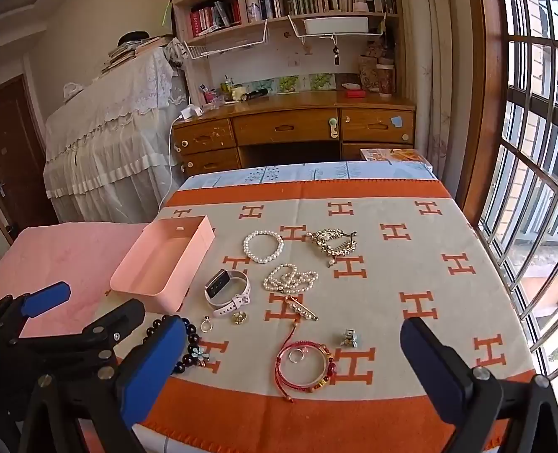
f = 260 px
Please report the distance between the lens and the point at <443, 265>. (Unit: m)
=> 0.318 m
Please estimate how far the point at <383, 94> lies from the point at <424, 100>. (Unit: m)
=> 0.275 m
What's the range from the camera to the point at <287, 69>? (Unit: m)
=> 1.385 m
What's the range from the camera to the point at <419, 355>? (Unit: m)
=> 0.082 m
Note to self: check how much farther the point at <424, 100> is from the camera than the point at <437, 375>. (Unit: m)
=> 0.785 m
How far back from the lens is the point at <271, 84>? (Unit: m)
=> 1.461 m
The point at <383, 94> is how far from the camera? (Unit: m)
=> 1.080 m
